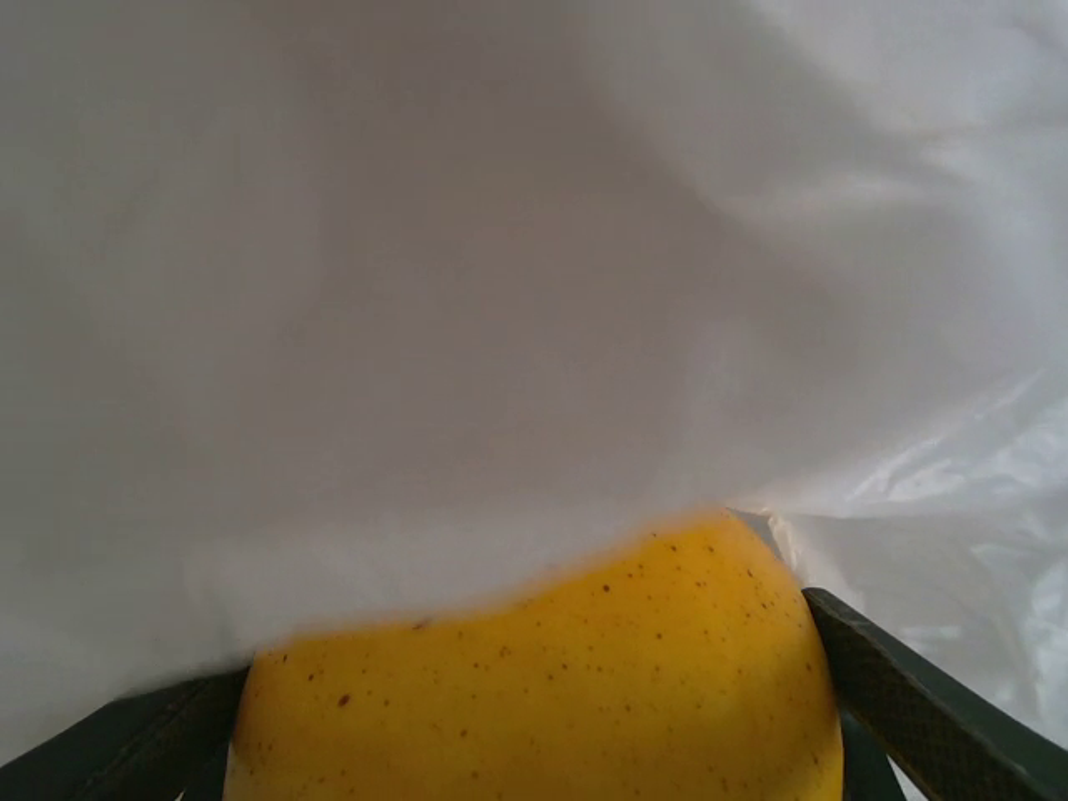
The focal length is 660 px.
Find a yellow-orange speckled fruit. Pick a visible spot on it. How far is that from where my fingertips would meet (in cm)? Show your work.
Where the fingertips would meet: pixel (541, 628), depth: about 9.6 cm
Yellow-orange speckled fruit: pixel (658, 676), depth: about 7.3 cm
Forward = object depth - fingertip depth = 7.3 - 9.6 = -2.3 cm
Right of the fingertips: about 1.3 cm
Down from the fingertips: about -0.2 cm
Straight-line distance = sqrt(forward^2 + right^2 + down^2) = sqrt((-2.3)^2 + 1.3^2 + (-0.2)^2) = 2.6 cm
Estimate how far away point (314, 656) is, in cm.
7.7
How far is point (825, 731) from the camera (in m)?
0.08
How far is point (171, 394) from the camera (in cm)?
13.0
